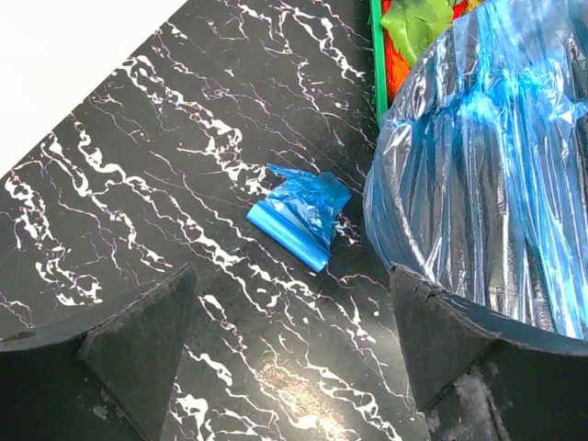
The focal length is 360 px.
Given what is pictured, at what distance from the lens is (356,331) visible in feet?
1.494

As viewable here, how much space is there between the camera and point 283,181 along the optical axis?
0.488 m

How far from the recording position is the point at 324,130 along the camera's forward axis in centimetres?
49.9

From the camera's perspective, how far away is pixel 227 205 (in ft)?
1.591

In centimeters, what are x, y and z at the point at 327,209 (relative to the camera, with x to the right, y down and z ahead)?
(4.0, -1.7, 44.7)

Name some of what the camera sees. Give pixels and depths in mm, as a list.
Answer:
- bin (459,312): 90 mm

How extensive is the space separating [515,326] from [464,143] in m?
0.150

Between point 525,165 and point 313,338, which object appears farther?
point 313,338

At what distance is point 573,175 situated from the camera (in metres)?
0.203

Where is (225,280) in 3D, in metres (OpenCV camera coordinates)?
(-0.091, 0.074, 0.469)

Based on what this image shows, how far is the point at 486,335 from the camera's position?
0.074 metres

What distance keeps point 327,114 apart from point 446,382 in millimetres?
455

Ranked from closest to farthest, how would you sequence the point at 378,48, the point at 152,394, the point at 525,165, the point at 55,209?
the point at 152,394 → the point at 525,165 → the point at 378,48 → the point at 55,209

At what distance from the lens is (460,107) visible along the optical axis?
0.684ft

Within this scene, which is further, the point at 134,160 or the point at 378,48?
the point at 134,160

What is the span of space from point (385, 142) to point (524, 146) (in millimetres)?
80

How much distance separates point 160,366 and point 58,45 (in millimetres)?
489

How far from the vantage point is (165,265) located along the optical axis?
1.553 feet
